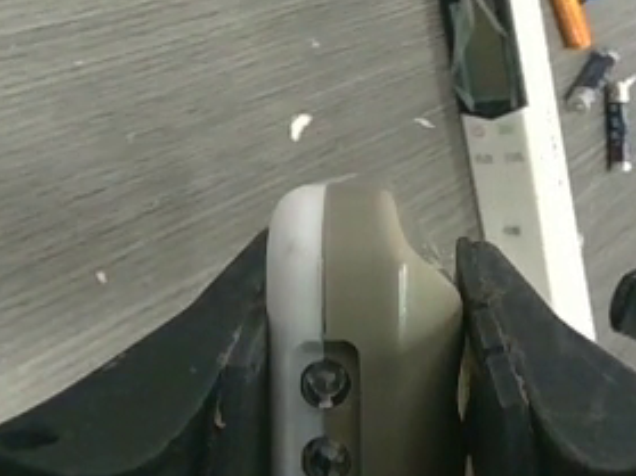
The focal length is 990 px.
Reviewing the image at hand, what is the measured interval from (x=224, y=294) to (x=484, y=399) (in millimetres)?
39

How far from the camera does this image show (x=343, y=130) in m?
0.32

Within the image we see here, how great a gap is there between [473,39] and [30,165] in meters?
0.18

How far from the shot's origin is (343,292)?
0.338 ft

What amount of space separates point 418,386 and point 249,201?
0.19 metres

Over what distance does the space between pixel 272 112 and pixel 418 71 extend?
7.6 cm

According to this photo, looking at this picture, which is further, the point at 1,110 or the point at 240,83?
the point at 240,83

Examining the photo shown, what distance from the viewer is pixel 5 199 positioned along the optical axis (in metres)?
0.23

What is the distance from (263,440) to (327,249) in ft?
0.07

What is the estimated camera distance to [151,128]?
10.38 inches

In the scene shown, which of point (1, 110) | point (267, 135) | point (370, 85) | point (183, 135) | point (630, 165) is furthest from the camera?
point (630, 165)

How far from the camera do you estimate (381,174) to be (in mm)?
334

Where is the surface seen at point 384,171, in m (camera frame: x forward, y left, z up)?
(0.335, -0.023, 0.023)

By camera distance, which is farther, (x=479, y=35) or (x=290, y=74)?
(x=479, y=35)

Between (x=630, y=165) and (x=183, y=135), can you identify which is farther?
(x=630, y=165)

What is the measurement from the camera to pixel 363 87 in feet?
1.07

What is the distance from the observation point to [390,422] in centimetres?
10.3

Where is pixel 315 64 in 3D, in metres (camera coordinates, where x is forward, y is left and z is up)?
(0.309, 0.000, 0.055)

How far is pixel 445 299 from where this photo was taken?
108 millimetres

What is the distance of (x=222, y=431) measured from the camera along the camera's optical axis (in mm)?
83

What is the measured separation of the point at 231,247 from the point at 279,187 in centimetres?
2.6

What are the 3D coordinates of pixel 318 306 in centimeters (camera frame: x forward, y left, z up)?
(10.3, 0.0, -0.7)

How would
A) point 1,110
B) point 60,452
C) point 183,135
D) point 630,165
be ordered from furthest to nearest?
point 630,165, point 183,135, point 1,110, point 60,452
